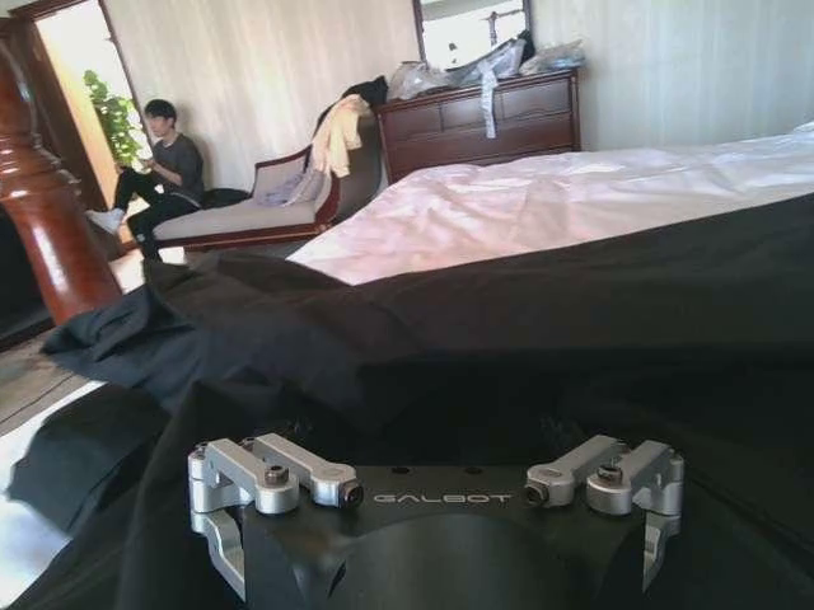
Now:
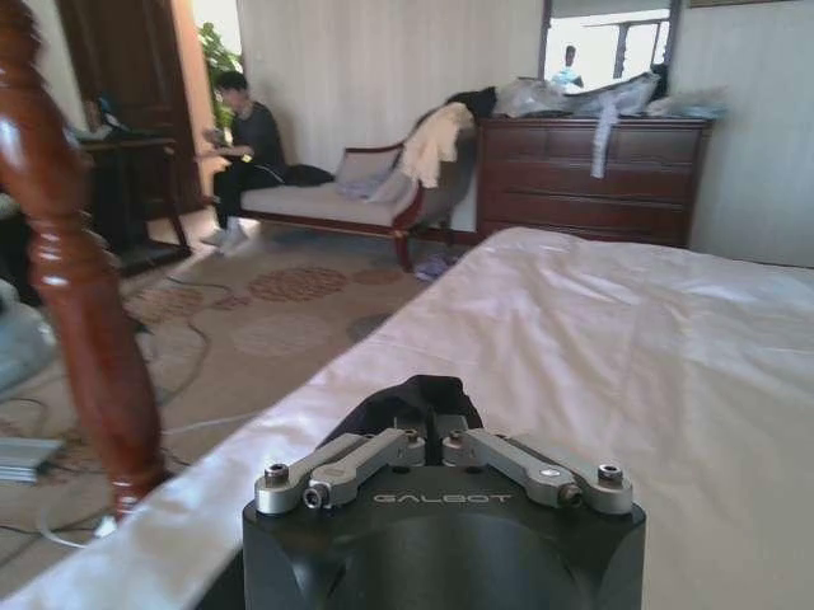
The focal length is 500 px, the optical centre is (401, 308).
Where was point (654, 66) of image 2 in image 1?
[519, 34]
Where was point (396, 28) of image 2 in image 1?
[280, 41]
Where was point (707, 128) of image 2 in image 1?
[574, 76]
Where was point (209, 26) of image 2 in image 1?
[91, 74]
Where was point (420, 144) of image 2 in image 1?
[325, 137]
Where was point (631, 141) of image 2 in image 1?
[513, 100]
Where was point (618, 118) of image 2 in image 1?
[498, 82]
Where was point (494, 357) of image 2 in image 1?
[415, 230]
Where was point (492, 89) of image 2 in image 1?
[382, 78]
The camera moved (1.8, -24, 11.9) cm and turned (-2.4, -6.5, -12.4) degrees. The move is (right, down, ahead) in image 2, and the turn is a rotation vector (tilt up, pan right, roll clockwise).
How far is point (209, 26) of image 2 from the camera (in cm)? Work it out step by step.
Same point in image 1: (91, 74)
Lens distortion: small
With the camera's turn undone = (91, 74) rotated by (2.4, 6.5, 12.4) degrees = (215, 8)
Parallax in y = 8 - 26 = -18 px
Pixels from centre = 8 - 308 = -300 px
Depth = (focal length * move down - pixels from centre * move ahead) / parallax = (500 * (-24) - (-300) * 11.9) / (-18) = (-12000 - (-3570)) / (-18) = -8430 / (-18) = 468.3 cm
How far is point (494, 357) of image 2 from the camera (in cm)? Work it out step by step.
Same point in image 1: (415, 230)
Lens distortion: small
With the camera's turn undone = (415, 230) rotated by (2.4, 6.5, 12.4) degrees = (491, 219)
Parallax in y = 219 - 357 = -138 px
Pixels from centre = 219 - 308 = -89 px
Depth = (focal length * move down - pixels from centre * move ahead) / parallax = (500 * (-24) - (-89) * 11.9) / (-138) = (-12000 - (-1059.1)) / (-138) = -10940.9 / (-138) = 79.3 cm
